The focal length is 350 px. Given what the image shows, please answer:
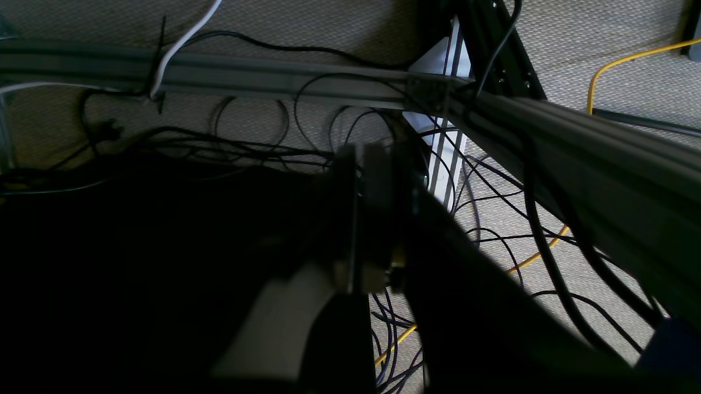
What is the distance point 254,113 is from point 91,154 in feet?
1.105

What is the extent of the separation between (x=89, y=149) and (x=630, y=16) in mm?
1061

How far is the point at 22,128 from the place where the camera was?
0.683 m

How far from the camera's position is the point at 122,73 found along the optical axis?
614 mm

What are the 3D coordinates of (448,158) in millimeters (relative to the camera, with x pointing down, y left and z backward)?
(-73, -184, -642)

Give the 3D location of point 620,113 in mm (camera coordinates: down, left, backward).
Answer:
(-173, -562, -686)

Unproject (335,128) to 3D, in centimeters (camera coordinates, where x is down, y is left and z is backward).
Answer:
(-13.0, 2.7, -66.0)

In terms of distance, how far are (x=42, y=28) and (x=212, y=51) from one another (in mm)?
296

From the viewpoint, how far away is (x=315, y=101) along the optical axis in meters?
0.617

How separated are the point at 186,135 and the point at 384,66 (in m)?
0.395

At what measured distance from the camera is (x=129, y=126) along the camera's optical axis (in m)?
0.672

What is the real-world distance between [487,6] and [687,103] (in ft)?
1.719

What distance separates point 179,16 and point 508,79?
1.798ft

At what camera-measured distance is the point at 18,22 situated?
2.043ft

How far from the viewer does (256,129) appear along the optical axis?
669 millimetres

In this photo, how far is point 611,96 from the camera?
672mm

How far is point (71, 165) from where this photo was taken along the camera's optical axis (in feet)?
2.317

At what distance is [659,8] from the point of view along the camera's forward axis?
0.603 m
